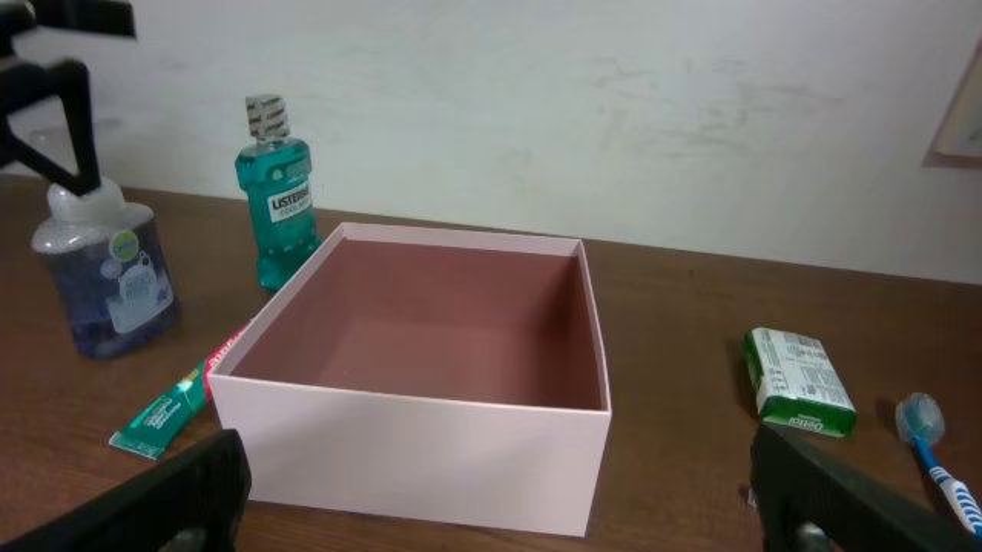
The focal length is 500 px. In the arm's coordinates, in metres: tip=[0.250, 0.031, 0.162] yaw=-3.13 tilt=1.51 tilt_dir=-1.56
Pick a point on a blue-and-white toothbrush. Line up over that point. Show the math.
Blue-and-white toothbrush: at (918, 413)
Going straight down, the gripper lands: below the image
Offset right in the image ≈ 0.300 m
Offset up in the image ≈ 0.188 m
Image right, in the arm's axes = (cos(yaw), sin(yaw)) = (cos(-3.13), sin(-3.13)) = (-1.000, -0.012)
Image up, in the arm's axes = (-sin(yaw), cos(yaw)) = (0.012, -1.000)
Move = offset right × image right + offset up × image up = 0.300 × (-1.000, -0.012) + 0.188 × (0.012, -1.000) = (-0.298, -0.192) m
Goal = tip + move = (0.250, 0.031) + (-0.298, -0.192) = (-0.048, -0.161) m
Length of the move = √((-0.298)² + (-0.192)²) = 0.354 m
Lined up to begin with (within 0.02 m)? 0.354 ≥ 0.02, so no
